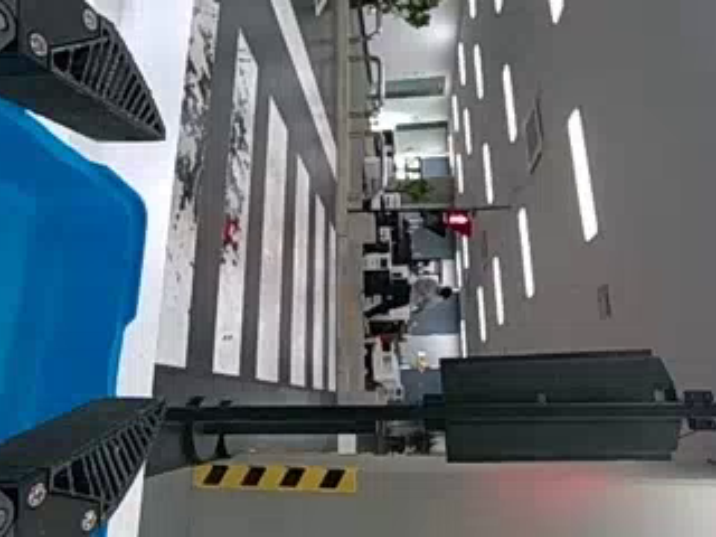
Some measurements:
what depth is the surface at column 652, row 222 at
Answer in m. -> 3.30 m
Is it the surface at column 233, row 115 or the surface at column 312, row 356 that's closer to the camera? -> The surface at column 233, row 115
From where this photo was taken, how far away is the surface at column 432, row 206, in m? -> 6.91 m
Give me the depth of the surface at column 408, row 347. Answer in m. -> 7.23 m
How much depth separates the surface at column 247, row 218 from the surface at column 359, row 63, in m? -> 3.88 m
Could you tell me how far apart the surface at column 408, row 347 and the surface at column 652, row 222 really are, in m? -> 4.38 m
